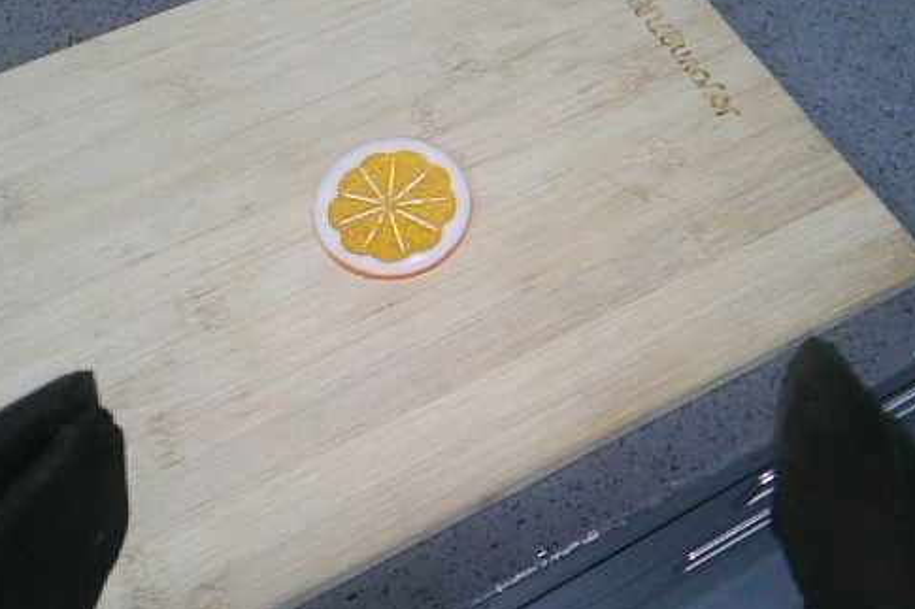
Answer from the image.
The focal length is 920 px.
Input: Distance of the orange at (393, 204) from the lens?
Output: 33.4 centimetres
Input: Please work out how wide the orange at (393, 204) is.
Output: 5.5 centimetres
